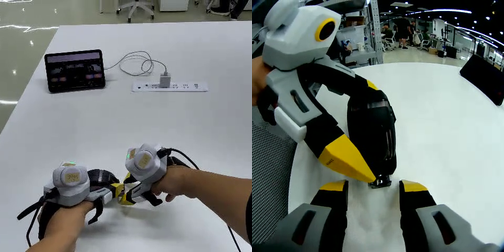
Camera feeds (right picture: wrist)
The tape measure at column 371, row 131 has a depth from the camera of 94 mm.
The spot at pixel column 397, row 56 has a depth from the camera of 2839 mm.
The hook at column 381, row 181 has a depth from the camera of 118 mm.
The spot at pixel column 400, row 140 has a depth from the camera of 170 mm.
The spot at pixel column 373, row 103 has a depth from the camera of 100 mm.
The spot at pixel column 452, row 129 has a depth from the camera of 175 mm.
